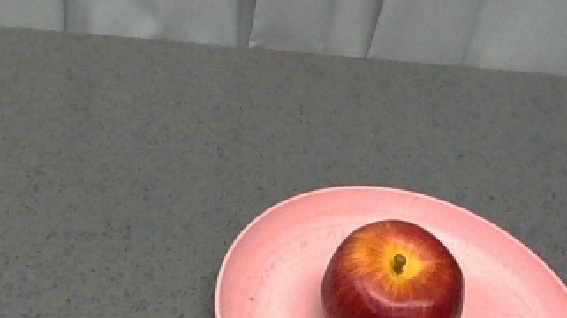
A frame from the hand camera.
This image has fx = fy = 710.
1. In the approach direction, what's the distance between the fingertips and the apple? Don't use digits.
twenty centimetres
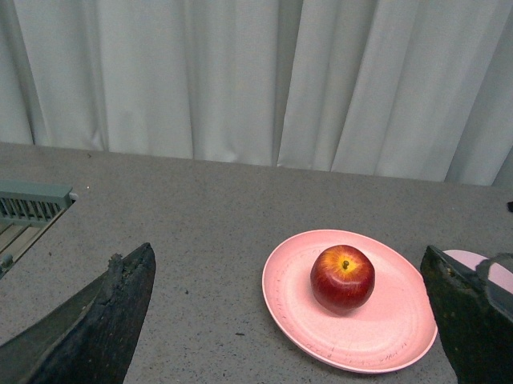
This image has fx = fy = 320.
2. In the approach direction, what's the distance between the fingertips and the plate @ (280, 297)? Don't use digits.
twenty-two centimetres
